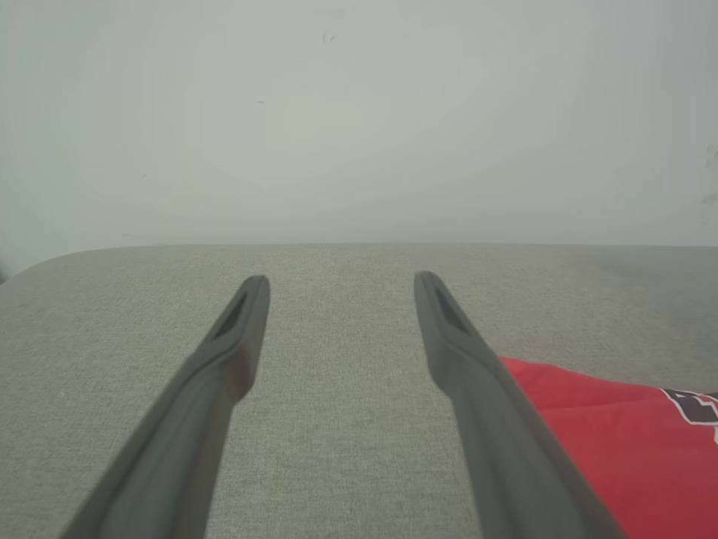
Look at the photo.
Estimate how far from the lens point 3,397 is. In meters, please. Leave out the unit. 0.262
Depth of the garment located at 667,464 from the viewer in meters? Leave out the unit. 0.205
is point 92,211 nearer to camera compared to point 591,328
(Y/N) N
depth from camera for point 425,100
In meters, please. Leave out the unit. 0.573
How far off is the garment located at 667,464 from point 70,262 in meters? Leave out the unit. 0.614
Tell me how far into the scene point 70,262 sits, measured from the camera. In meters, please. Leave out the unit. 0.458
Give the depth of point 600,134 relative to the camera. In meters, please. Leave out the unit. 0.616
